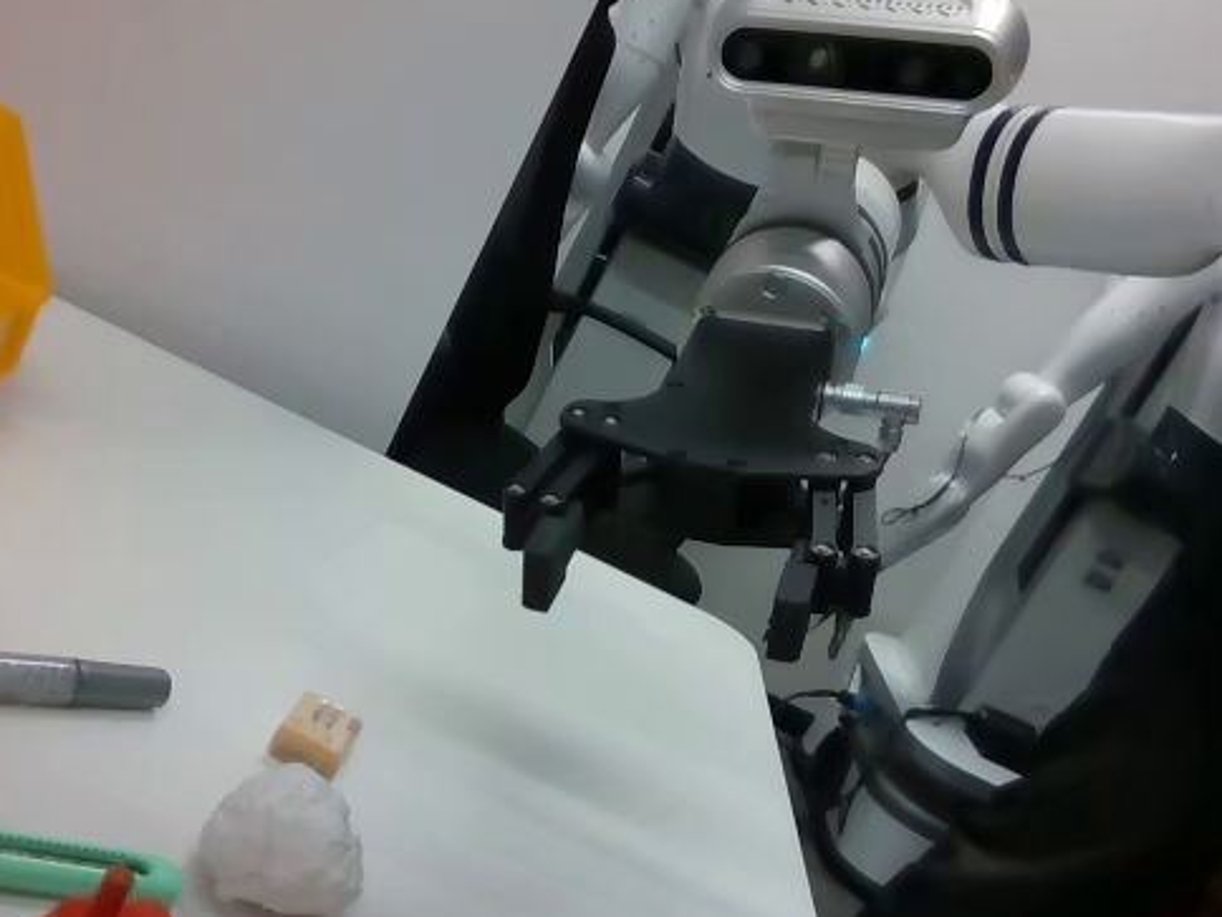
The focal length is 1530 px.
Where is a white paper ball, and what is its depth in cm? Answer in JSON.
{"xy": [281, 850], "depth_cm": 39.9}
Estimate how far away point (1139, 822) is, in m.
1.378
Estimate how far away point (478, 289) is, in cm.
203.9
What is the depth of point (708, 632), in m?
0.809
